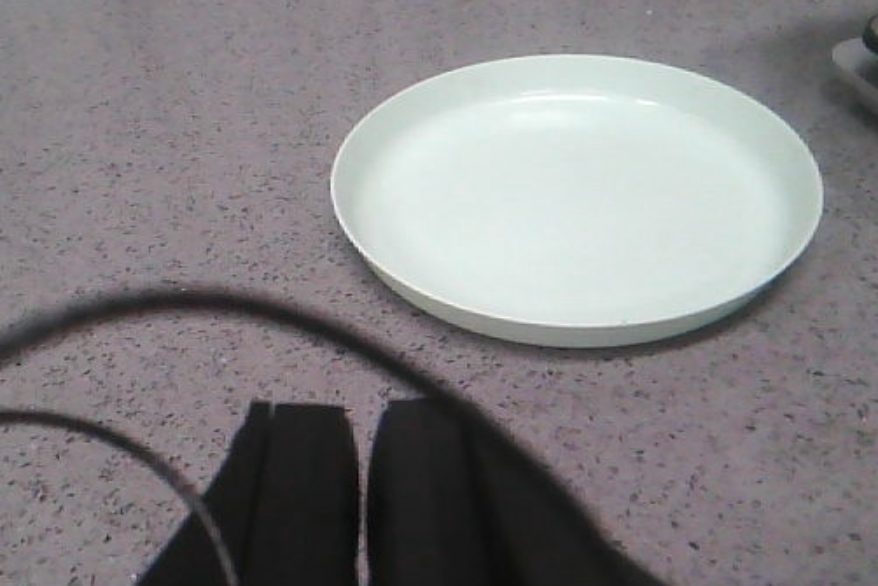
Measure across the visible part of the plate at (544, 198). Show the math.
Real size ≈ 17.7 cm
Edge pixels: (333, 201), (821, 201)
Size in pixels = 821 - 333 = 488 px
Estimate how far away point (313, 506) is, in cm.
8.5
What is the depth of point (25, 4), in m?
0.575
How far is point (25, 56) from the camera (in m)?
0.512
